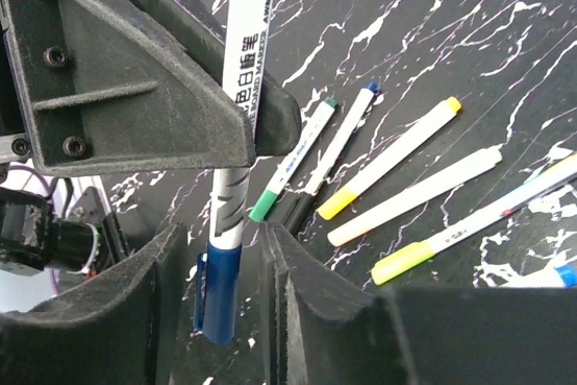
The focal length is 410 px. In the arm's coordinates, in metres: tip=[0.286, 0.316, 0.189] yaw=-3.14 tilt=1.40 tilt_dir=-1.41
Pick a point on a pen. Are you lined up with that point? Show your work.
Pen: pixel (411, 256)
Spot straight below the gripper: (401, 294)
Error right in the picture ≈ 0.014 m
Error up in the picture ≈ 0.020 m
Picture right, in the arm's axes = (cos(yaw), sin(yaw)) = (cos(-3.14), sin(-3.14)) = (-1.000, -0.002)
Picture up, in the arm's axes = (-sin(yaw), cos(yaw)) = (0.002, -1.000)
Move = error right × picture right + error up × picture up = 0.014 × (-1.000, -0.002) + 0.020 × (0.002, -1.000) = (-0.014, -0.020) m
New position = tip + move = (0.286, 0.316) + (-0.014, -0.020) = (0.272, 0.296) m
Distance to move = √((-0.014)² + (-0.020)²) = 0.024 m
Lined up (within 0.02 m)? 0.024 ≥ 0.02, so no
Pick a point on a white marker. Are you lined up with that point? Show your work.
White marker: pixel (483, 160)
Spot straight below the gripper: (401, 294)
Error right in the picture ≈ 0.068 m
Error up in the picture ≈ 0.070 m
Picture right, in the arm's axes = (cos(yaw), sin(yaw)) = (cos(-3.14), sin(-3.14)) = (-1.000, -0.002)
Picture up, in the arm's axes = (-sin(yaw), cos(yaw)) = (0.002, -1.000)
Move = error right × picture right + error up × picture up = 0.068 × (-1.000, -0.002) + 0.070 × (0.002, -1.000) = (-0.068, -0.070) m
New position = tip + move = (0.286, 0.316) + (-0.068, -0.070) = (0.218, 0.246) m
Distance to move = √((-0.068)² + (-0.070)²) = 0.098 m
Lined up (within 0.02 m)? 0.098 ≥ 0.02, so no
